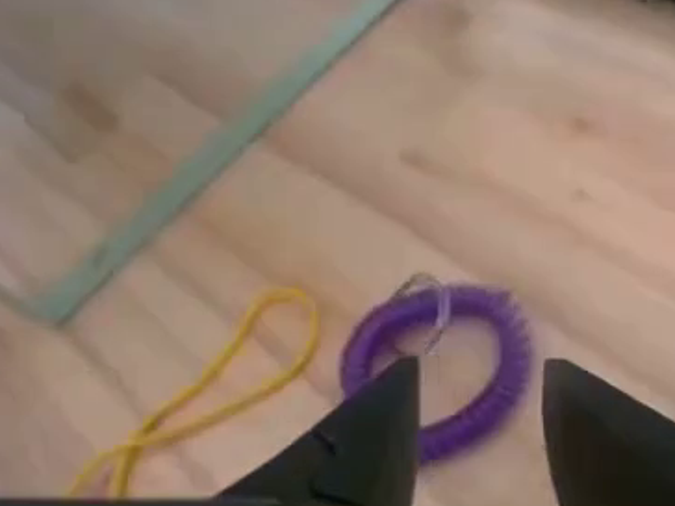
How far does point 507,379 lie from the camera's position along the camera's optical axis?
0.500 feet

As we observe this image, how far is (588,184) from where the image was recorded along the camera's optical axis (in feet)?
0.59

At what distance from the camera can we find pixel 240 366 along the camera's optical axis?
186 millimetres

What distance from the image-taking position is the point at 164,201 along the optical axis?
0.23 meters

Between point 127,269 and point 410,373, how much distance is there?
151 mm

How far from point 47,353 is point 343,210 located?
10.8cm

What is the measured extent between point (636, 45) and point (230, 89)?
0.16 m

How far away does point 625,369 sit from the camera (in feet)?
0.49

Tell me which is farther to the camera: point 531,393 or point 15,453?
point 15,453

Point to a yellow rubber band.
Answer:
(214, 392)

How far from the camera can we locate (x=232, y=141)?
0.780 ft

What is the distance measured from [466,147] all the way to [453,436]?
0.10 m

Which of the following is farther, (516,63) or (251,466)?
(516,63)

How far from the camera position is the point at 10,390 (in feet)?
0.69

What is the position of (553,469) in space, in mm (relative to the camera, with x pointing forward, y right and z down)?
(92, 35, 35)

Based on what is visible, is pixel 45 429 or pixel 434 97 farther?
pixel 434 97

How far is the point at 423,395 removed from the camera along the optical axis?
0.530 ft

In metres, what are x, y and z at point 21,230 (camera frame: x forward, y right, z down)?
(0.246, -0.117, -0.008)
